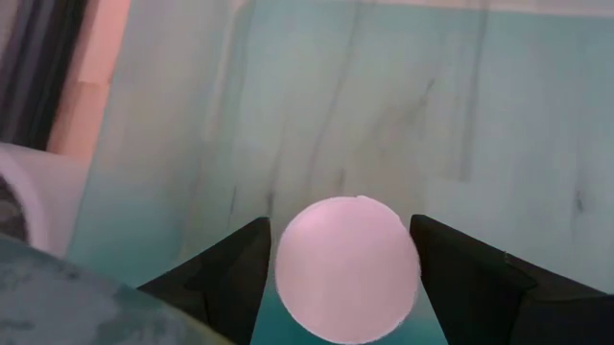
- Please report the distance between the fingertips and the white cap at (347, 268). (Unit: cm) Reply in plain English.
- Straight-line range from the fingertips to the white cap at (347, 268): 1.7 centimetres.
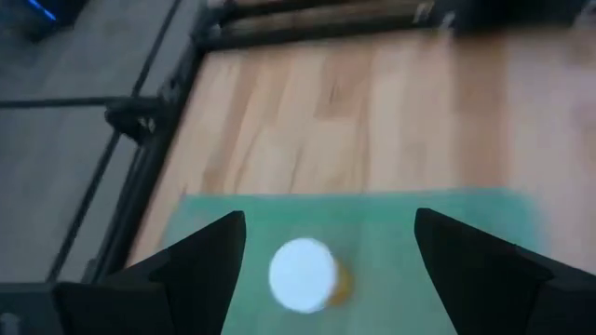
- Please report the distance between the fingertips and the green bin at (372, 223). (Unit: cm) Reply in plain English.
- Straight-line range from the fingertips to the green bin at (372, 223): 15.7 centimetres.
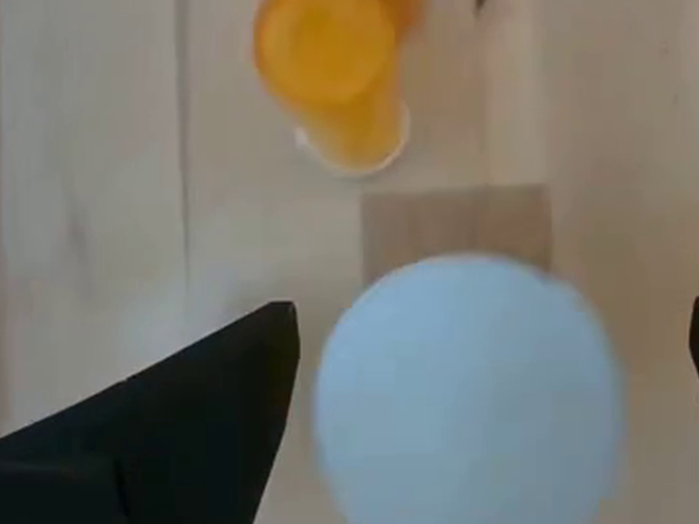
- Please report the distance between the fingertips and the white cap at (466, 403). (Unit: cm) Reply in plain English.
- Straight-line range from the fingertips to the white cap at (466, 403): 2.3 centimetres.
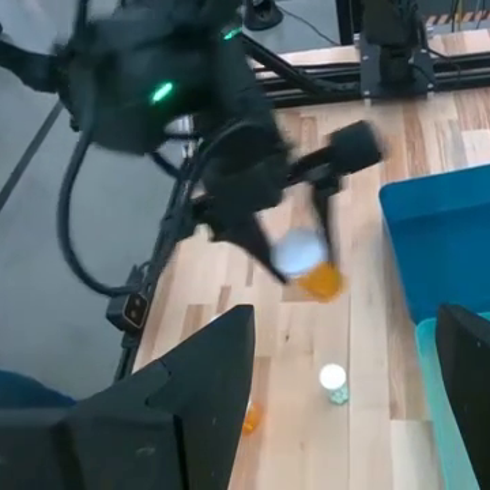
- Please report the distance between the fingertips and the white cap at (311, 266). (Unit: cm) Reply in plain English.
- Straight-line range from the fingertips to the white cap at (311, 266): 24.9 centimetres.
